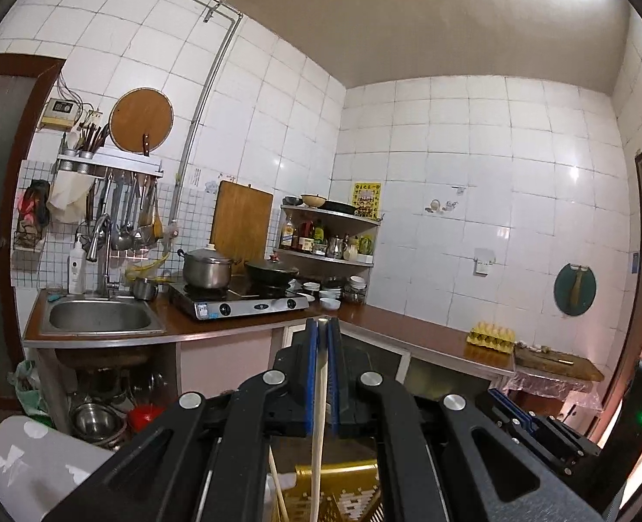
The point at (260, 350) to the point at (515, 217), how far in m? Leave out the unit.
1.75
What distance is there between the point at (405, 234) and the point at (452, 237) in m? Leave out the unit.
0.36
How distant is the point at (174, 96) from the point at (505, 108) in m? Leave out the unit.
2.22
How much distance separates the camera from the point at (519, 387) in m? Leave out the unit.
0.94
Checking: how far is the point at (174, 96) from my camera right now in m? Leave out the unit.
1.13
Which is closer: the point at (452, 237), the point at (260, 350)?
point at (260, 350)
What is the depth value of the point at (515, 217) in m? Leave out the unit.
1.40
